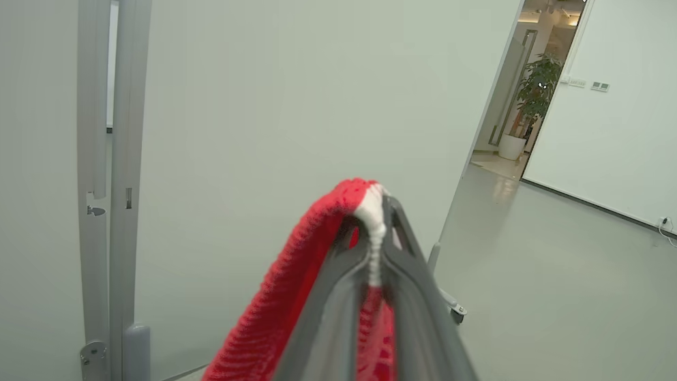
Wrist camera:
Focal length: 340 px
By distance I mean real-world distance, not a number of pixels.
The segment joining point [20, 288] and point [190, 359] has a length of 36.7 centimetres.
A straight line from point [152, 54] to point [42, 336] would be 46.3 centimetres long.
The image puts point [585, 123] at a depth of 306.0 centimetres.
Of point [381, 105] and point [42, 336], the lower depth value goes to point [42, 336].
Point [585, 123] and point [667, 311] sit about 214.3 centimetres from each other.
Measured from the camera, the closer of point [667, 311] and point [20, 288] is point [20, 288].
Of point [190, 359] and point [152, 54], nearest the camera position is point [152, 54].
